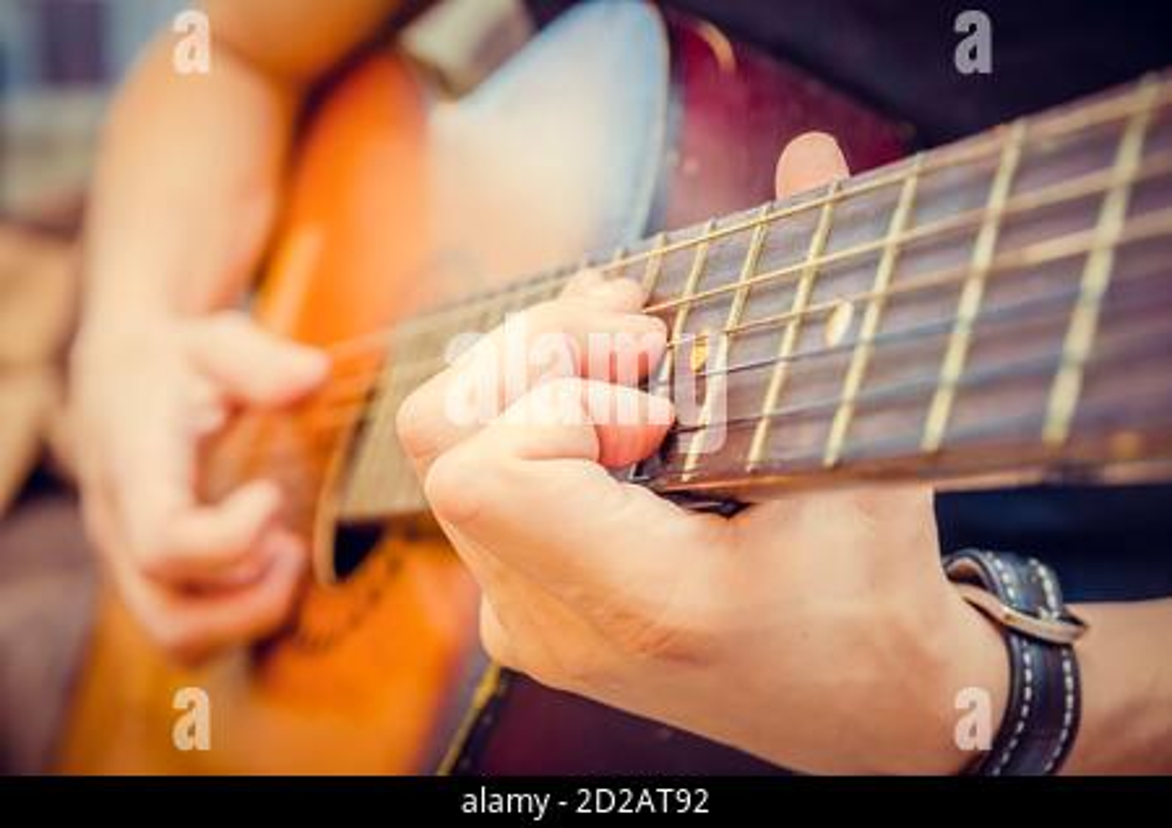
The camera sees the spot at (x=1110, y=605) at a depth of 34.3 cm.
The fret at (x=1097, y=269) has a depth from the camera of 25.1 cm.
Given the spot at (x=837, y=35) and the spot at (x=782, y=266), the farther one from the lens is the spot at (x=837, y=35).
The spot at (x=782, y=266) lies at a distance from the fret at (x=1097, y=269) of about 5.5 cm.
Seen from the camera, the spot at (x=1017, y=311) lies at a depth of 25.7 cm.
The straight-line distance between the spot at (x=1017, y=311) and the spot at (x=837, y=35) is 12.6 cm.
